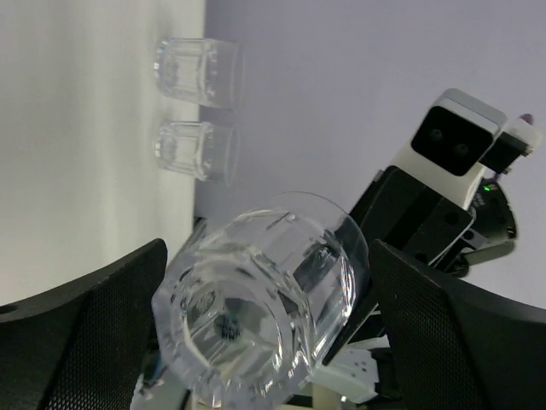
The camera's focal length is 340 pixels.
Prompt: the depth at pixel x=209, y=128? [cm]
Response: Estimated at 40.0 cm.

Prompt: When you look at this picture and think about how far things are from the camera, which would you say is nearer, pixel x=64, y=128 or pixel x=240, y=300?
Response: It looks like pixel x=240, y=300 is nearer.

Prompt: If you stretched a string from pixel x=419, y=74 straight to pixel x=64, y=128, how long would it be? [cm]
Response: ~61.4 cm

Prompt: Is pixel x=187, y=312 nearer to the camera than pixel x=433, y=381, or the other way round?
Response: The nearer one is pixel x=433, y=381.

